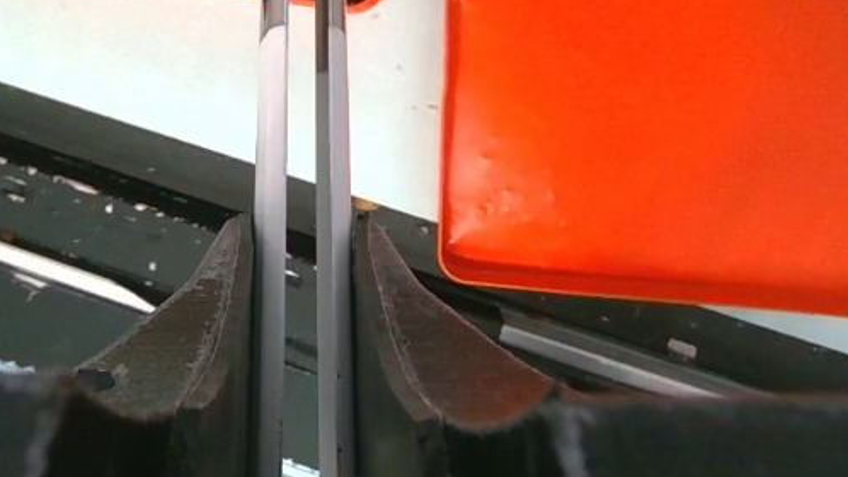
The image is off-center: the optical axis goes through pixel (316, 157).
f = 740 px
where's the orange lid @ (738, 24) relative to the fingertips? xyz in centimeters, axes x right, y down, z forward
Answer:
19.0, -7.6, 17.6
